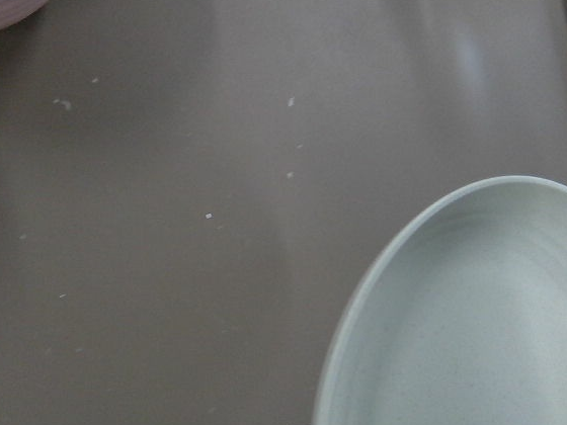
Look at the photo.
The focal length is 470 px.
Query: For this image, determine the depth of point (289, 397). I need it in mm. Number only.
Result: 331
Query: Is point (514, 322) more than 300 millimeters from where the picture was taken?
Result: Nope.
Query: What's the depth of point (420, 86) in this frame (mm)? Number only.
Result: 409
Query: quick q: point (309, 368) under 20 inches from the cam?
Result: Yep.
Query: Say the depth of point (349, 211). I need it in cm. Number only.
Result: 36.9
